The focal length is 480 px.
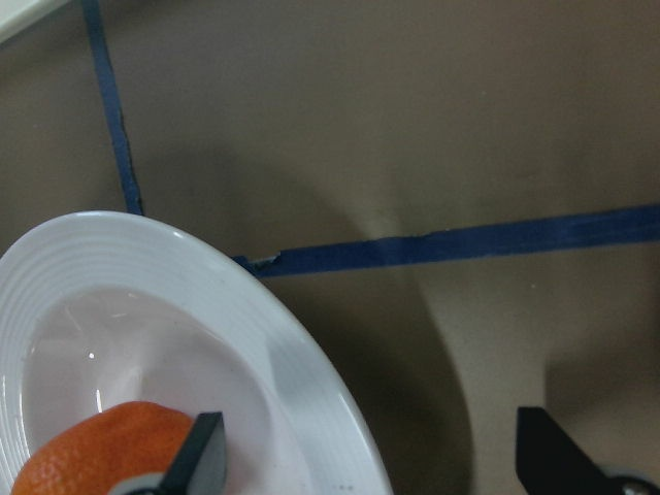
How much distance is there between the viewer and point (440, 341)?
0.523ft

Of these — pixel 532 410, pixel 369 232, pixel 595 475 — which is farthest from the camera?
pixel 369 232

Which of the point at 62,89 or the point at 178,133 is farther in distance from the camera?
the point at 62,89

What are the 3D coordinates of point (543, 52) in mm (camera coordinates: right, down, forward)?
(57, -53, 131)

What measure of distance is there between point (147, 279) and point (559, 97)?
14.6cm

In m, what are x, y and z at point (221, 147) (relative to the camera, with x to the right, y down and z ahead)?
(-0.044, -0.037, 0.184)

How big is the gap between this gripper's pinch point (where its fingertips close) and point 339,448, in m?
0.018

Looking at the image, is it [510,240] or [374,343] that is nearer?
[510,240]

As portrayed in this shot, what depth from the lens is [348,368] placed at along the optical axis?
177mm

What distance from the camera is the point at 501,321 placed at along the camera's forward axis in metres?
0.149

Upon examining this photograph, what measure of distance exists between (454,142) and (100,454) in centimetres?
16.5

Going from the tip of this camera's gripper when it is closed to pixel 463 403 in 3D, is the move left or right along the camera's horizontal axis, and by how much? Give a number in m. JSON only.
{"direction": "right", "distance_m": 0.032}

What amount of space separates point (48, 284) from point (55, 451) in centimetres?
6.7

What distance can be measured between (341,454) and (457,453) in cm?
4.5

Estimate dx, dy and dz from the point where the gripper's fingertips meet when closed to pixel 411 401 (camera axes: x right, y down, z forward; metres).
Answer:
(0.016, -0.005, 0.008)

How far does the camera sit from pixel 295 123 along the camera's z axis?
168 mm

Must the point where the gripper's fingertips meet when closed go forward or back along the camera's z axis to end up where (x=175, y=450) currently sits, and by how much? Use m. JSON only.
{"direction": "forward", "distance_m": 0.025}

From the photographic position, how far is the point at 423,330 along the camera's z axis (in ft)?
0.529

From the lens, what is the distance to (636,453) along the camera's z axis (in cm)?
13.9

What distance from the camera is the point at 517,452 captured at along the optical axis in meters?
0.146

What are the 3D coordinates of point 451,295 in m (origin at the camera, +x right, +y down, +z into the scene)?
(0.037, 0.017, 0.155)

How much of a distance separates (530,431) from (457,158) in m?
0.082

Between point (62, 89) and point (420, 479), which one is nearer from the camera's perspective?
point (420, 479)

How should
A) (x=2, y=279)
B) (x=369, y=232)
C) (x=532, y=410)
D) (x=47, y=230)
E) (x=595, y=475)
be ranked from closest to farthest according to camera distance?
(x=595, y=475) → (x=532, y=410) → (x=369, y=232) → (x=47, y=230) → (x=2, y=279)

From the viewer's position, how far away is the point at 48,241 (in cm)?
18.9

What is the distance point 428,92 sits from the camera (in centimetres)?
14.6

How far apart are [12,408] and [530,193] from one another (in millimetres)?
255
